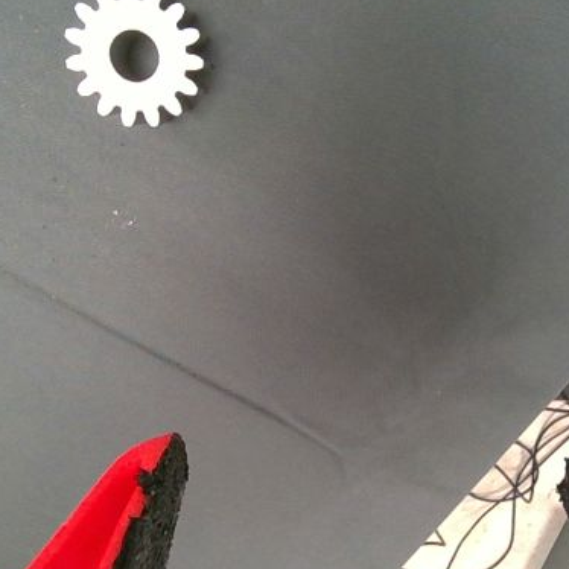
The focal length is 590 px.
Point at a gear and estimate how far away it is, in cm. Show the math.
Position in the image: (130, 12)
Edge pixels: (79, 52), (189, 52)
Size in the image = 189 - 79 = 110 px
True size ≈ 3.3 cm
Depth = focal length × true size / size in the image = 590 × 3.3 / 110 = 17.7 cm
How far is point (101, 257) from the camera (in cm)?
22.7
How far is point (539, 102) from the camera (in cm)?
21.6
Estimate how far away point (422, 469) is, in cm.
27.1
